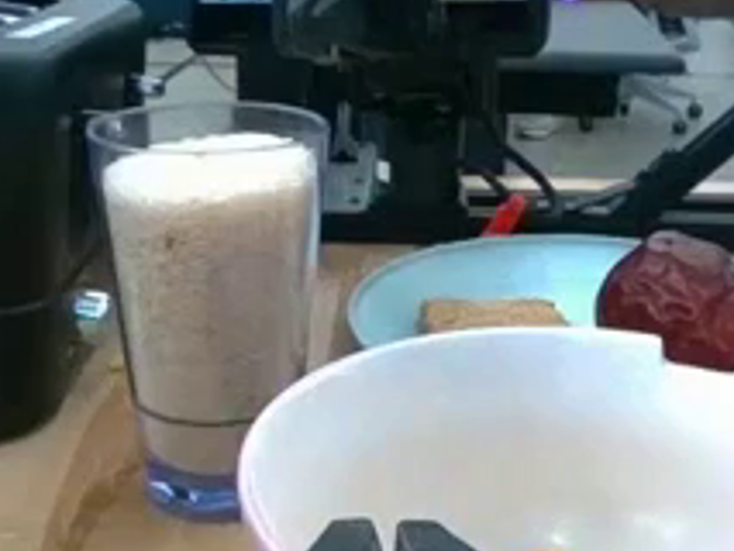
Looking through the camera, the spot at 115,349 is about 57.0 cm away.
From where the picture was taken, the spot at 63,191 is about 47.7 cm away.
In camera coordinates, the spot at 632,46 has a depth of 123.5 cm.
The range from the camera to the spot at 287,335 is 40.9 cm.
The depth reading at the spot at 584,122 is 121.4 cm.
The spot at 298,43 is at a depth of 54.1 cm.
